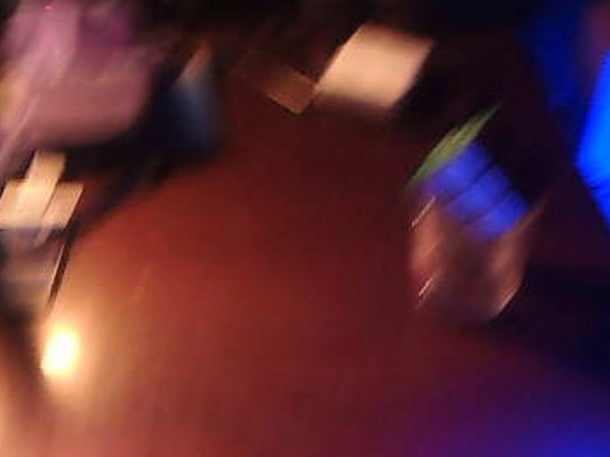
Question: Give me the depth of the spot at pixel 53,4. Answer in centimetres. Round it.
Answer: About 69 centimetres

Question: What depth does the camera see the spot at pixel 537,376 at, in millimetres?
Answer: About 523 millimetres

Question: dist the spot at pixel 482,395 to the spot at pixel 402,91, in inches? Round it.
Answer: About 12 inches

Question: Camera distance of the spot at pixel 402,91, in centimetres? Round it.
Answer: About 70 centimetres

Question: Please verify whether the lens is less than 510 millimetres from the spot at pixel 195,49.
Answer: No

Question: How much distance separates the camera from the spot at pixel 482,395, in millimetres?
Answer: About 516 millimetres

